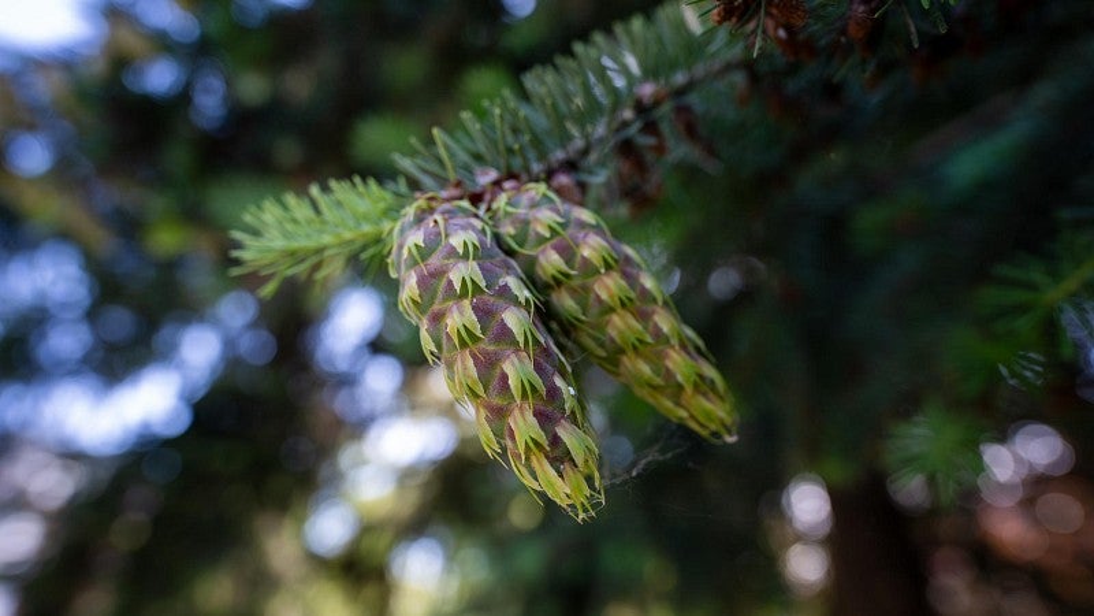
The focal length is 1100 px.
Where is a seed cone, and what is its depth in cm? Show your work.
Location: (497, 349)
Edges: (415, 204), (590, 516)
Apparent size = sqrt((590 - 415)^2 + (516 - 204)^2) = 358 px
Physical size ≈ 6.7 cm
Depth = focal length * physical size / apparent size = 1100 * 6.7 / 358 = 20.6 cm
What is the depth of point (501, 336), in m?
0.205
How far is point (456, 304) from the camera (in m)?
0.209
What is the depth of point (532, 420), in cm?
20.2
